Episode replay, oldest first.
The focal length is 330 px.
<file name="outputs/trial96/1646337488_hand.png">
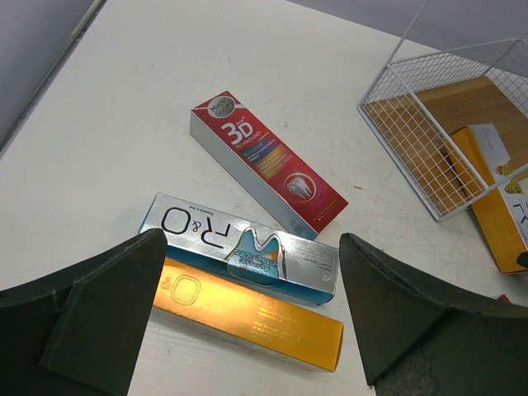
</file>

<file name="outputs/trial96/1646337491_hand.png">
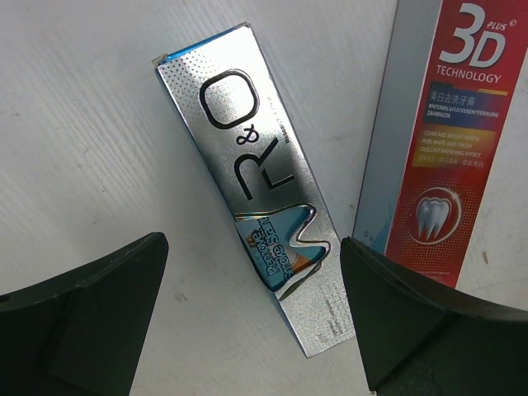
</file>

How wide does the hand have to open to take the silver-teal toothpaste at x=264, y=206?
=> 45mm.
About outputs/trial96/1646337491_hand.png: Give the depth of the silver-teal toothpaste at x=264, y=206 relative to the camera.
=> 166mm.
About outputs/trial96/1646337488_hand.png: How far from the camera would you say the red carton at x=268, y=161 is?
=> 346mm.
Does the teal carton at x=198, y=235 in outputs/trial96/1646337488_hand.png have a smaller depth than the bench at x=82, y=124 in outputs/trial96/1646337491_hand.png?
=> Nope.
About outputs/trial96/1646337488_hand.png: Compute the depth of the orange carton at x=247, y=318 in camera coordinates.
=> 261mm.
